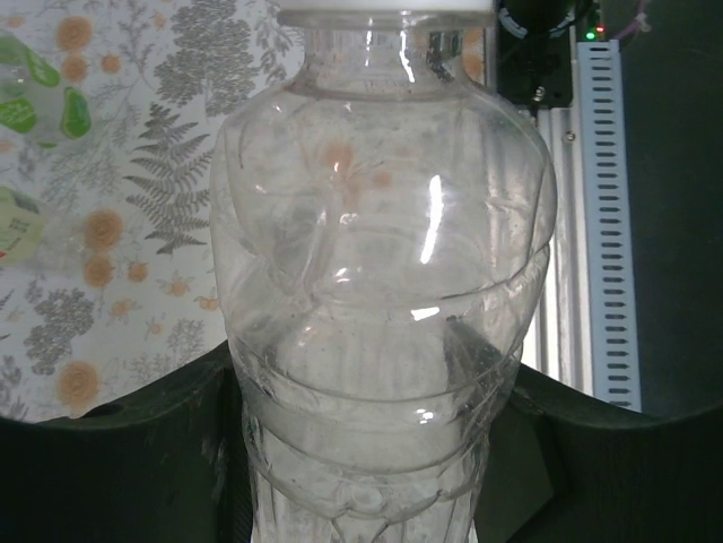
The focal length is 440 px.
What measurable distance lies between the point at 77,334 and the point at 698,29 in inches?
26.51

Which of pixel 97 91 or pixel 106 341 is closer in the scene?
pixel 106 341

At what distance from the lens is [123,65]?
45.3cm

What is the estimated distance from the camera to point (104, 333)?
41.5cm

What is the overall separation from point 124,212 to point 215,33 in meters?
0.21

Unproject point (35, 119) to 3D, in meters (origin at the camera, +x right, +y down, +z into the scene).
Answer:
(-0.273, -0.130, 0.371)

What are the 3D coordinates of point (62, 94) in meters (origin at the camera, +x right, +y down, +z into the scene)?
(-0.257, -0.155, 0.382)

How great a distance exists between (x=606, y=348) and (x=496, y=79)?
0.27m

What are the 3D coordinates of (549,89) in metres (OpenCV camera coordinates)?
(0.185, -0.175, 0.422)

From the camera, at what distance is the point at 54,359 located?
414mm

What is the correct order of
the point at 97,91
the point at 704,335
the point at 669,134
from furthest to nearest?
1. the point at 97,91
2. the point at 669,134
3. the point at 704,335

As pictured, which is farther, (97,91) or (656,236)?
(97,91)

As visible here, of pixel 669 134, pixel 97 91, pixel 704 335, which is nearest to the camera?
pixel 704 335

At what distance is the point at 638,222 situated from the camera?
411 mm

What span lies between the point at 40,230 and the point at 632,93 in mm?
549

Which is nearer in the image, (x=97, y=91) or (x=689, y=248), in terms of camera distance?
(x=689, y=248)

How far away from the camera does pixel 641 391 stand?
39.0 cm

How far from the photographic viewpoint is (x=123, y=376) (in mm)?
409

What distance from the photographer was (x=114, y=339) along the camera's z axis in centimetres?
41.4

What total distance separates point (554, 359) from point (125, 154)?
45.6cm

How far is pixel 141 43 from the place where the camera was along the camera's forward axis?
1.495ft

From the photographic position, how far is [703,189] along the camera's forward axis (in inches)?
16.26

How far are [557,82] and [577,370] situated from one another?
273 millimetres
